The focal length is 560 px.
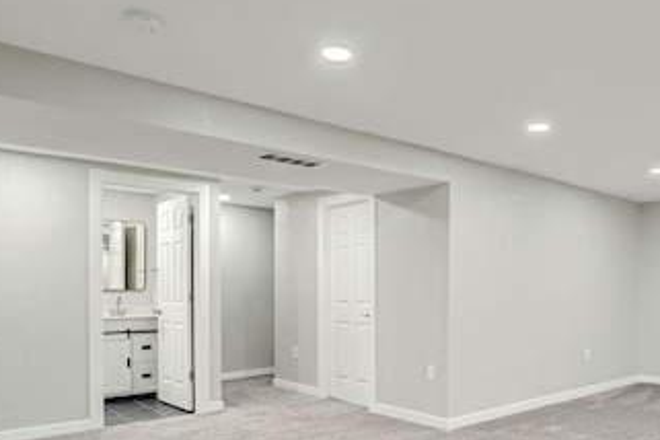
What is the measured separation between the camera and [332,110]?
3.74 m

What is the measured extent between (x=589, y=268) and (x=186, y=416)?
14.8 feet

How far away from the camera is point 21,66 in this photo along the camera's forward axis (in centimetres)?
313

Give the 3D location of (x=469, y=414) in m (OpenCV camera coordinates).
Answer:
(1.24, 1.72, 4.63)

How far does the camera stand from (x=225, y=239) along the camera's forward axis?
7820mm

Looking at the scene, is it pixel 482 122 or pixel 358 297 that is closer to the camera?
pixel 482 122

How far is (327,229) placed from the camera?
6.38 meters

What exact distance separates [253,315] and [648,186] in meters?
5.24

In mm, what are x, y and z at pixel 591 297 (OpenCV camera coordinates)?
(3004, 869, 5915)

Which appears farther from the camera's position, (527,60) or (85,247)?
(85,247)

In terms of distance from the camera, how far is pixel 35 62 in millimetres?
3165

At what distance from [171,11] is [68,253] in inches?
119

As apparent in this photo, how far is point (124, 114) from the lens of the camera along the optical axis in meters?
3.34

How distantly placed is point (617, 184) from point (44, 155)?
17.3ft

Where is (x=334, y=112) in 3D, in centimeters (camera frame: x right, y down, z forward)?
(7, -67, 378)

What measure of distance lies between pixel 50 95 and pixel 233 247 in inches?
188

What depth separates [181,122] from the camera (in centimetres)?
351

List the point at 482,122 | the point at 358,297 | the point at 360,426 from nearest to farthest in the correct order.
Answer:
1. the point at 482,122
2. the point at 360,426
3. the point at 358,297

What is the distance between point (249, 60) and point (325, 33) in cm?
52

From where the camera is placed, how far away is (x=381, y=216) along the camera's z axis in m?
5.49

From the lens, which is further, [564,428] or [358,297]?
[358,297]

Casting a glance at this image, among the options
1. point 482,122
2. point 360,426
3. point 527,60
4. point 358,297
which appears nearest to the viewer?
point 527,60

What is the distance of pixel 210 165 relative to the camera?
174 inches
